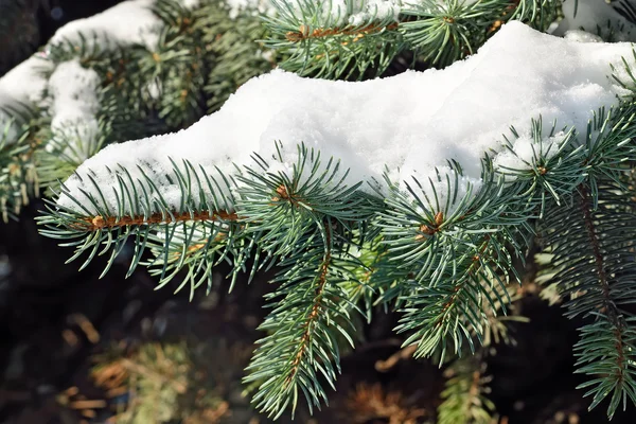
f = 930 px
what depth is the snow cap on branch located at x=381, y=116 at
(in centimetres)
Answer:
49.8 cm
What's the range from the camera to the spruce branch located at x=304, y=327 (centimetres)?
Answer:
50.2 cm
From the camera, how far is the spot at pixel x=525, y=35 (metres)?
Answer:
0.503 m
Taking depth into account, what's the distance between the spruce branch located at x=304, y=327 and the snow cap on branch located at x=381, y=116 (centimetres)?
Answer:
12.1 cm
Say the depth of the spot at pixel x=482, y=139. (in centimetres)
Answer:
46.1 cm
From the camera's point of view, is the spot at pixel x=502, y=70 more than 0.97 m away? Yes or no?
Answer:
no
